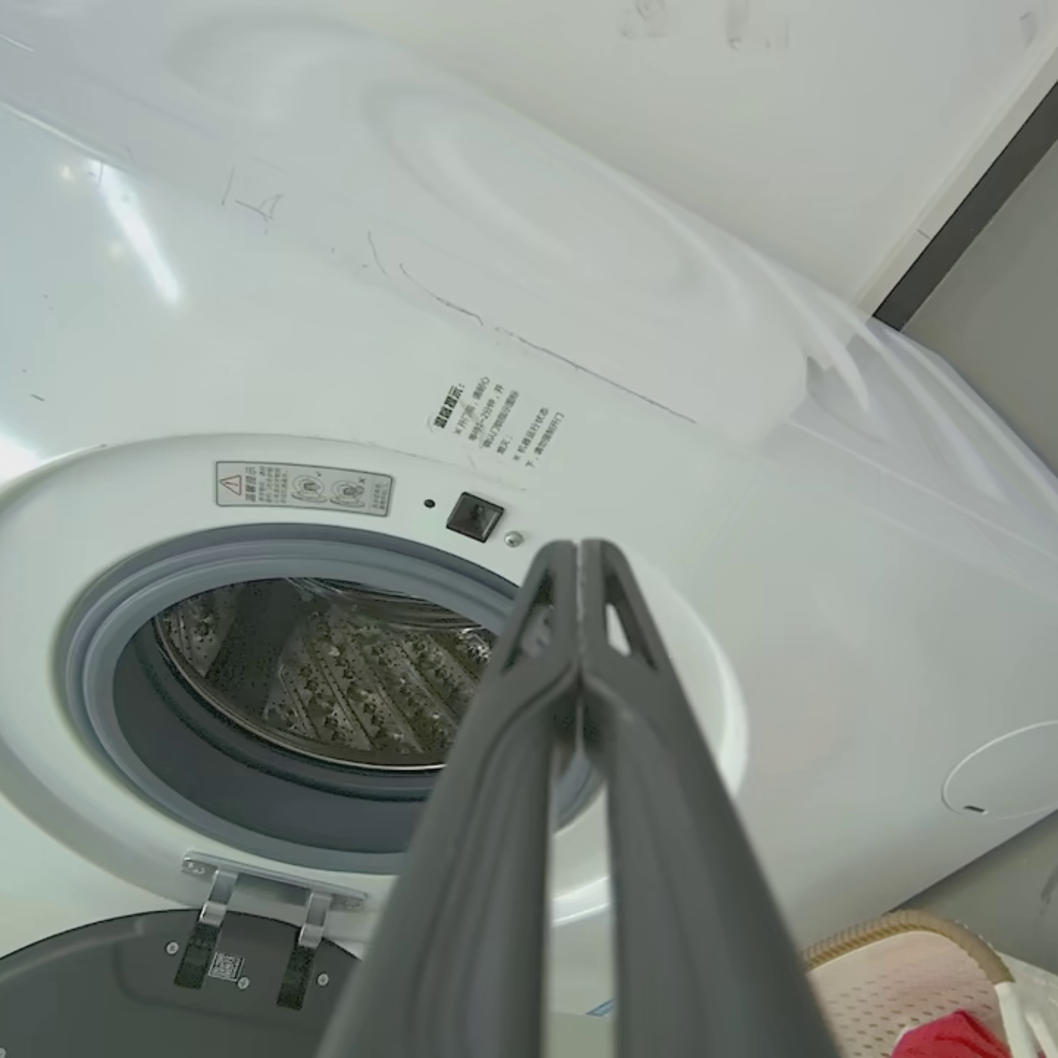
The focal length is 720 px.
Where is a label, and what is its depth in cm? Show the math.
Pixel: (252, 482)
Opposite edges: (215, 482), (391, 494)
Size in pixels = √((391 - 215)² + (494 - 482)²) = 176 px
Actual size ≈ 8.2 cm
Distance from the camera = focal length · actual size / size in pixels = 720 · 8.2 / 176 = 33.5 cm
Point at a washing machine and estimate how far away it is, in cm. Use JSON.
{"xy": [180, 335], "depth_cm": 27.5}
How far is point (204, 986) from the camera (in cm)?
51.2
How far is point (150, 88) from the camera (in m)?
0.29
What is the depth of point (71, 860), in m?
0.53
